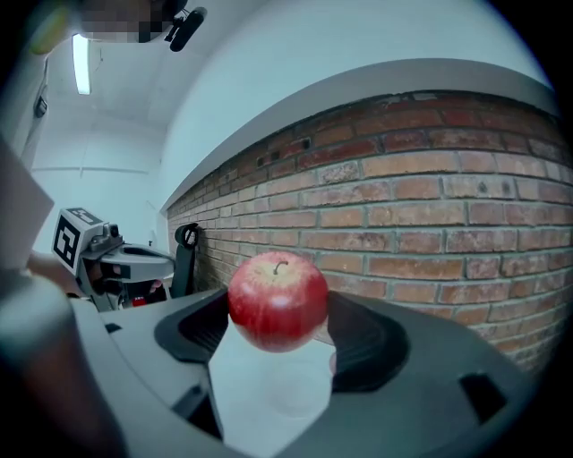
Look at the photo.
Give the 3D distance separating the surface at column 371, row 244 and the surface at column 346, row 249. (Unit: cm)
around 5.9 centimeters
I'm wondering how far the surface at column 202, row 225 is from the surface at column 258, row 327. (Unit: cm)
around 93.0 centimeters
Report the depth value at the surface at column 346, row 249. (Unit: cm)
around 31.7 centimeters
